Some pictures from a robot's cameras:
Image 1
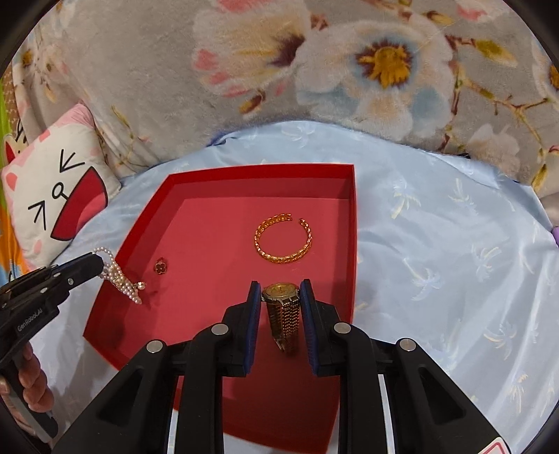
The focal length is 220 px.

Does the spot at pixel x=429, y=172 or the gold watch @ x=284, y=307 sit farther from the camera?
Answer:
the spot at pixel x=429, y=172
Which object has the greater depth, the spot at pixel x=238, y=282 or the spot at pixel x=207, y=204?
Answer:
the spot at pixel x=207, y=204
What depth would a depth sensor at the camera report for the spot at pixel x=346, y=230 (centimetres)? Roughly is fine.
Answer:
22 centimetres
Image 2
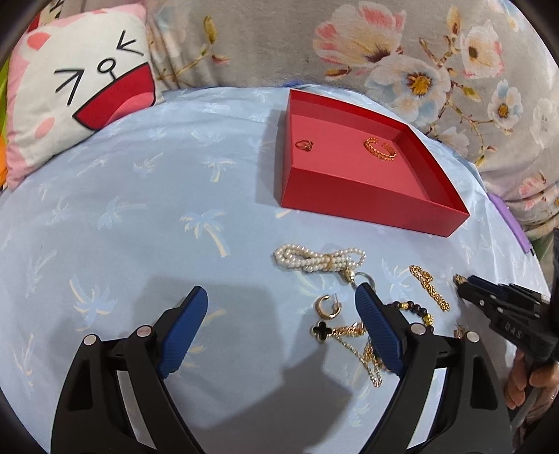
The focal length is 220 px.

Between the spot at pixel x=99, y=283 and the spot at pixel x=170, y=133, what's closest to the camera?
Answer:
the spot at pixel x=99, y=283
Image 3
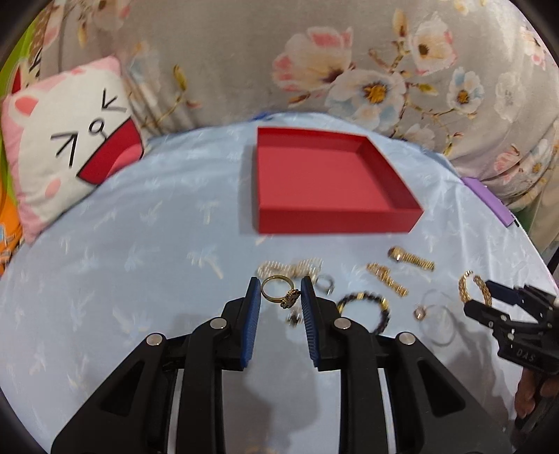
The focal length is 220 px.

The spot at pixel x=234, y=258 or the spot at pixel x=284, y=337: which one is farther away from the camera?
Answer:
the spot at pixel x=234, y=258
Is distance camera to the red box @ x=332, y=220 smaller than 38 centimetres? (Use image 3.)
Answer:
yep
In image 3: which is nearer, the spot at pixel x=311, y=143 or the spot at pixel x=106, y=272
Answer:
the spot at pixel x=106, y=272
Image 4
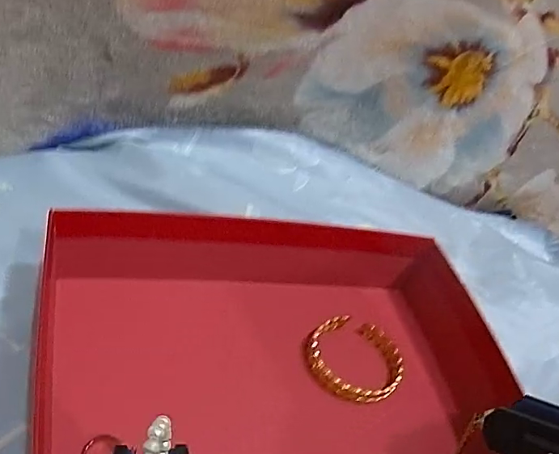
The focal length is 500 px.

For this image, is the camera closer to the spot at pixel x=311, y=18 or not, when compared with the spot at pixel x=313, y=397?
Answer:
nope
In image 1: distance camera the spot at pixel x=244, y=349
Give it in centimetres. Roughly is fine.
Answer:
7 centimetres
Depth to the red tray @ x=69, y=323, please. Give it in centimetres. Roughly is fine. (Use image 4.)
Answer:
24 centimetres
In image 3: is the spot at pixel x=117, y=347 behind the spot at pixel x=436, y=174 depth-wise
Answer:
nope
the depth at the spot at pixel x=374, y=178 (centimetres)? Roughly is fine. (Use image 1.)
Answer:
23 centimetres
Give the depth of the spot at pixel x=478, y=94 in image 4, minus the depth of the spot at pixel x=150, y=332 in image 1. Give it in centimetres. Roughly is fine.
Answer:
21 centimetres
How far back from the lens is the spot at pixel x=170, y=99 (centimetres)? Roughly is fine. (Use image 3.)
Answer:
42 centimetres
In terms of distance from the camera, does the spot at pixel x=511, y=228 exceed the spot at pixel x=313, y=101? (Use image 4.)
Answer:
yep
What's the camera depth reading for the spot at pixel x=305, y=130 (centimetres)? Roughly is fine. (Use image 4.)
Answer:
40 centimetres
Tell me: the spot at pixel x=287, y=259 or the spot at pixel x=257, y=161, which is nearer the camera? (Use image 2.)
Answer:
the spot at pixel x=287, y=259
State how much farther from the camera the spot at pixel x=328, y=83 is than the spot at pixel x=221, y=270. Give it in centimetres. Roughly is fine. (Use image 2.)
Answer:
25 centimetres
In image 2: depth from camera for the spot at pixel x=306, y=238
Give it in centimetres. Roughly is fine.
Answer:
18 centimetres
